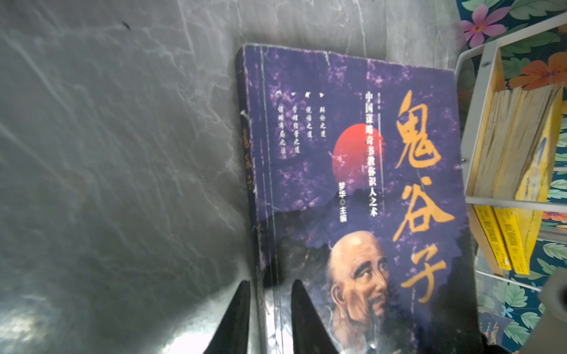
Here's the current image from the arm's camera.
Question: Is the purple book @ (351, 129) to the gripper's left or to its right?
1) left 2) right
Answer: 2

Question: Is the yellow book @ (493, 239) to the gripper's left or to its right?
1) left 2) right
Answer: 2

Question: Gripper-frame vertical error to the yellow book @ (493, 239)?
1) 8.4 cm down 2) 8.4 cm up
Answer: 1

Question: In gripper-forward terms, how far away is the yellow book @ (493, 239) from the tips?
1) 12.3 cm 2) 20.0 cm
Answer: 1

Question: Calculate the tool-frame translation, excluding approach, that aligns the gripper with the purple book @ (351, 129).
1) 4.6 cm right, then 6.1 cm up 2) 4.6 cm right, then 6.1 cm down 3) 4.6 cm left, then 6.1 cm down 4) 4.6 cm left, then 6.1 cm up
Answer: 1

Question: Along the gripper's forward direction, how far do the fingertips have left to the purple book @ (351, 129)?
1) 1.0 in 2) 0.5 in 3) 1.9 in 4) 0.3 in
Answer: 3

